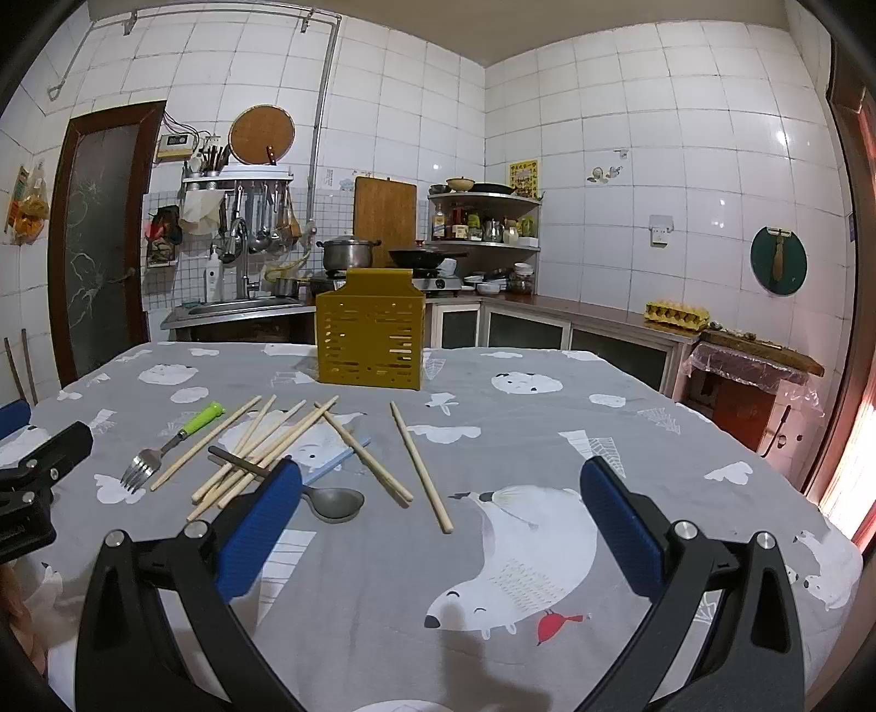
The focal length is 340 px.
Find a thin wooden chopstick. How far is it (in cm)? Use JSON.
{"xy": [433, 495], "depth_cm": 24.7}
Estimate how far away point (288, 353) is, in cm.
58.5
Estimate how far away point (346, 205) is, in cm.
176.9
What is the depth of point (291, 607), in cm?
13.8
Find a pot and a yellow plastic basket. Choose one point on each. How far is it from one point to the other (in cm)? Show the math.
Pot: pixel (345, 253), depth ≈ 147.2 cm
Yellow plastic basket: pixel (369, 325), depth ≈ 45.7 cm
Offset in the image plane ≈ 56.3 cm
Depth offset = 147.2 - 45.7 = 101.5 cm
Total distance = sqrt(offset in the image plane^2 + depth offset^2) = sqrt(56.3^2 + 101.5^2) = 116.1 cm
